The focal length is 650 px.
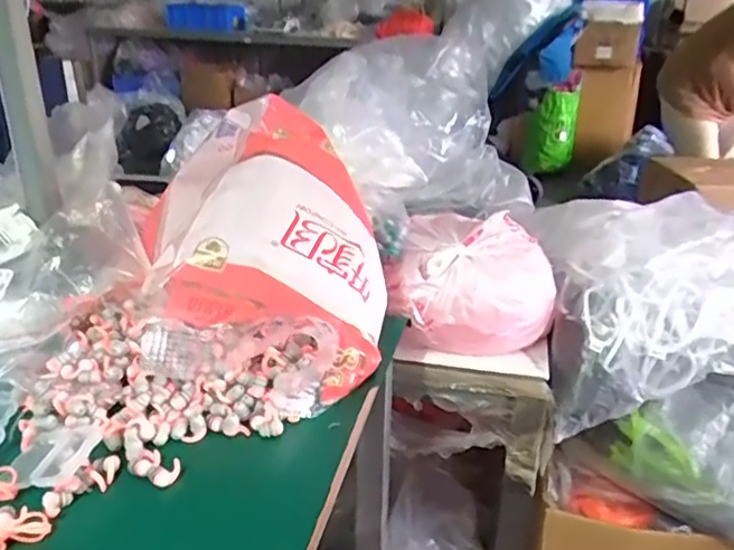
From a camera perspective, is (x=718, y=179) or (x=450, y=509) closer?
(x=450, y=509)

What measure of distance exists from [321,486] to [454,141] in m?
0.69

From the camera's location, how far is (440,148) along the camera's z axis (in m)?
1.07

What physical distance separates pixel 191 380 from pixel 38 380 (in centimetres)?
13.8

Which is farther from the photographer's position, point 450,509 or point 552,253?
point 450,509

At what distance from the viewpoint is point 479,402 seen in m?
0.82

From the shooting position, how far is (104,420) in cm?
56.4

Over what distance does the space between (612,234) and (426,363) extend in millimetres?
305

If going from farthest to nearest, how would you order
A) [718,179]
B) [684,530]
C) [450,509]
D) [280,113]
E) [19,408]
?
[718,179] > [450,509] > [684,530] > [280,113] > [19,408]

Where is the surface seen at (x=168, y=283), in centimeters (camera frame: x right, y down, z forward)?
(-18.7, 0.8, 61.1)

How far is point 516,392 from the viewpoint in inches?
31.57

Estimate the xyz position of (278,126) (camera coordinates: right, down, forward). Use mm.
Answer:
(-102, -171, 749)

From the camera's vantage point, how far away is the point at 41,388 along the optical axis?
592mm

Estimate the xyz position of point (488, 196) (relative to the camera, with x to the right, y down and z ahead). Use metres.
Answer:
(0.196, -0.127, 1.049)

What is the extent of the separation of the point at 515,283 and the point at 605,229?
7.10 inches

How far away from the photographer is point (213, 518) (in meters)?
0.55

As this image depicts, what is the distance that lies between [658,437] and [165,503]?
2.006ft

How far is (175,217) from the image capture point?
71.0cm

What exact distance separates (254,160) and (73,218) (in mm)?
259

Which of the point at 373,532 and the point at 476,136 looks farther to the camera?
the point at 476,136

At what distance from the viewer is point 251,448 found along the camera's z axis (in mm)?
566

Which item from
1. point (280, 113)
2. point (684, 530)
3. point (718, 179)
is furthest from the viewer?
point (718, 179)

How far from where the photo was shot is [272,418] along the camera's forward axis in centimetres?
57.6
